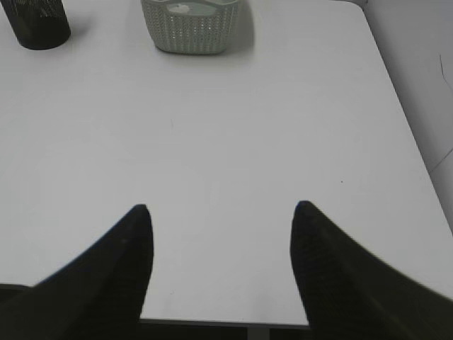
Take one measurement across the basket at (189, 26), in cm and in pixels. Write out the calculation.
Physical span ≈ 12.8 cm
Edge pixels: (147, 27), (236, 27)
Apparent span = 236 − 147 = 89 px
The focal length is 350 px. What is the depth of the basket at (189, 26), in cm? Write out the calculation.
Depth = focal length × physical span ÷ apparent span = 350 × 12.8 ÷ 89 = 50.3 cm
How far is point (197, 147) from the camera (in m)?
0.43
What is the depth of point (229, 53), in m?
0.55
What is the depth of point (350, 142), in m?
0.45
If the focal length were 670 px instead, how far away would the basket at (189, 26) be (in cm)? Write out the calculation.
Depth = focal length × physical span ÷ apparent span = 670 × 12.8 ÷ 89 = 96.4 cm
